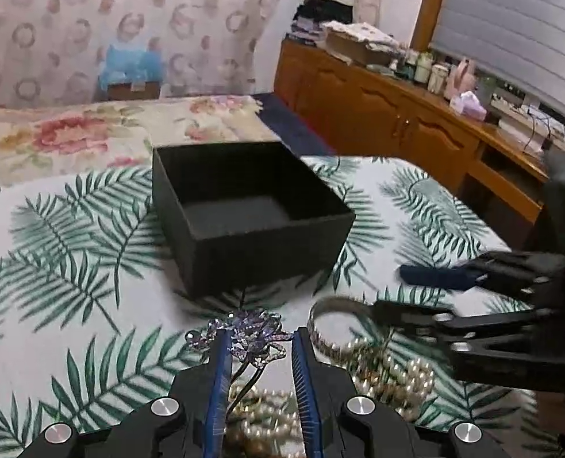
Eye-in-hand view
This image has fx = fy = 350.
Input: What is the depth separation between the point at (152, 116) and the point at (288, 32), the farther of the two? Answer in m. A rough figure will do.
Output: approx. 0.9 m
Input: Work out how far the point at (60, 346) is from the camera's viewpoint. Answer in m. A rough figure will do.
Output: approx. 0.2 m
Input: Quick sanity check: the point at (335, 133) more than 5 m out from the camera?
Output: no
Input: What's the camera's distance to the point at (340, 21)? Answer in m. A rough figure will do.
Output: approx. 1.9 m
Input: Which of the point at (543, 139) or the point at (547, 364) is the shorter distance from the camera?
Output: the point at (547, 364)
